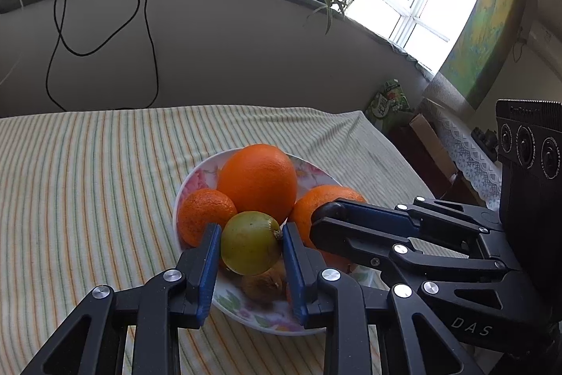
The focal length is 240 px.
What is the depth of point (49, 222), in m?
0.145
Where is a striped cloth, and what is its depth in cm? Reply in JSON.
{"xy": [56, 205], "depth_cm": 15.7}
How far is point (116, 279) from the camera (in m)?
0.142
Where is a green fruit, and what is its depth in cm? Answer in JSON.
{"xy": [251, 237], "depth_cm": 11.2}
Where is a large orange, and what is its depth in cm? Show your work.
Location: (259, 180)
Edge pixels: (221, 169), (296, 190)
Span in the image = √((296 − 221)² + (190 − 169)²) = 78 px
Physical span ≈ 6.0 cm
Distance from the camera = focal length × physical span ÷ span in the image = 240 × 6.0 ÷ 78 = 18.5 cm
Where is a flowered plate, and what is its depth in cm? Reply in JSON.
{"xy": [275, 318], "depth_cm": 13.3}
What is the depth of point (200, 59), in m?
0.473
